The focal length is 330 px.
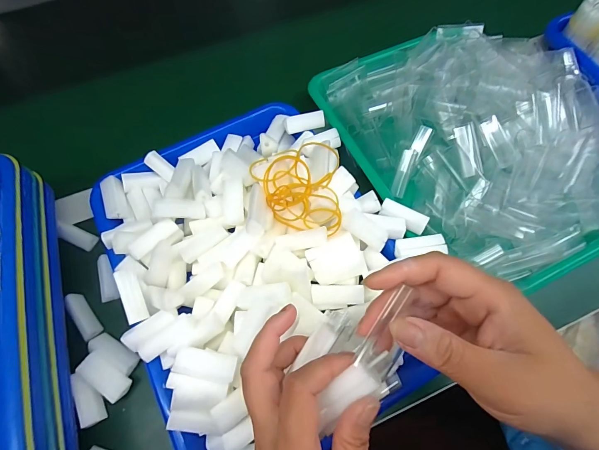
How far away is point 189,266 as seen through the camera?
1.029 ft

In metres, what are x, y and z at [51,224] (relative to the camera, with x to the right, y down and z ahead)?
(-0.247, -0.001, 0.325)

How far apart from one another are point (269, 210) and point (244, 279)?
0.218ft

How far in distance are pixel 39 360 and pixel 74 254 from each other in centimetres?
11.9

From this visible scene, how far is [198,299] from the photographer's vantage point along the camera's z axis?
0.283 metres

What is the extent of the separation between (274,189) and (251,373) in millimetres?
170

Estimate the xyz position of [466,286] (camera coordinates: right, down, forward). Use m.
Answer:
(0.088, 0.033, 0.173)

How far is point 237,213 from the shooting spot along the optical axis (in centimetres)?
31.3

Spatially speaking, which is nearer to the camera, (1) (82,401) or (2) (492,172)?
(1) (82,401)

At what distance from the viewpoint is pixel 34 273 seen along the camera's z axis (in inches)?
10.90

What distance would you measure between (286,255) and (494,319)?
167 millimetres

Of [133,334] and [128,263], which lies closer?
[133,334]

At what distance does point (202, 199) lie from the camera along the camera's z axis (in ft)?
1.057

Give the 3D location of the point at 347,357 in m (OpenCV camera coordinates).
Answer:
(0.027, 0.075, 0.184)

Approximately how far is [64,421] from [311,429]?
0.686ft

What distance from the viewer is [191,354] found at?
0.248m

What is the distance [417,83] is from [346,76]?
0.091 metres

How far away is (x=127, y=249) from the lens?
29.1cm

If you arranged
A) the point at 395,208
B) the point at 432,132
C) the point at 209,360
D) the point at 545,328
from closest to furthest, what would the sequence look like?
the point at 545,328, the point at 209,360, the point at 395,208, the point at 432,132

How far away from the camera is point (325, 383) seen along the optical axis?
0.575 ft

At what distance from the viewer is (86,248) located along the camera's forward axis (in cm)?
34.5

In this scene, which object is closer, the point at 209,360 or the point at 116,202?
the point at 209,360

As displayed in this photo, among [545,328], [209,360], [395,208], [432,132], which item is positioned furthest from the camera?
[432,132]
